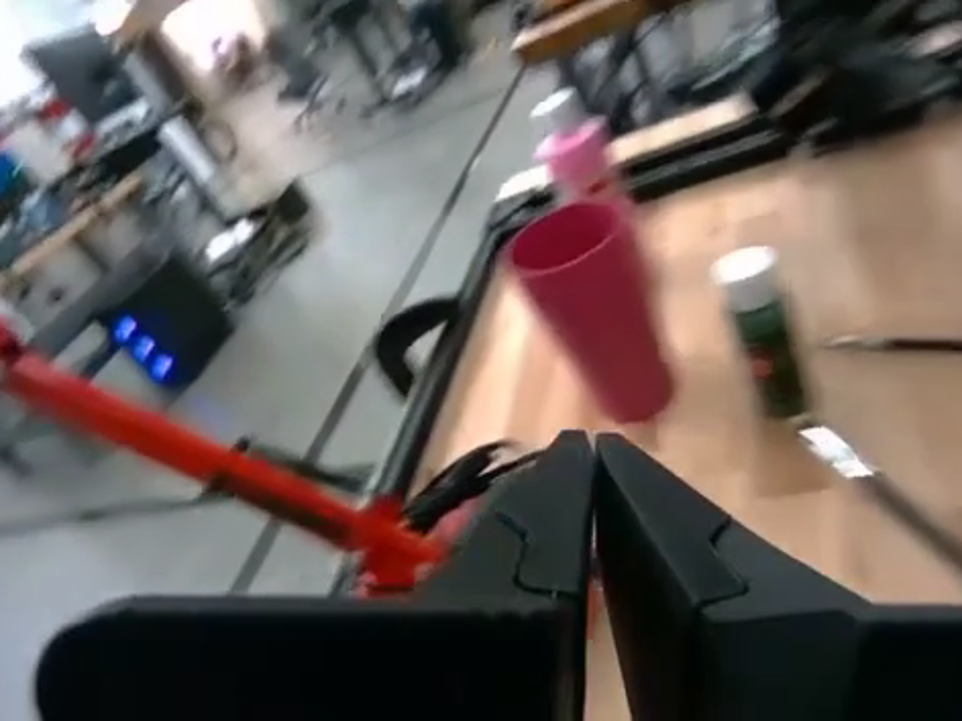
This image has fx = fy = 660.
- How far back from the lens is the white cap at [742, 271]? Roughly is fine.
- 335 mm
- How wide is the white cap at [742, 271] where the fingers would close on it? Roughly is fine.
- 30 mm
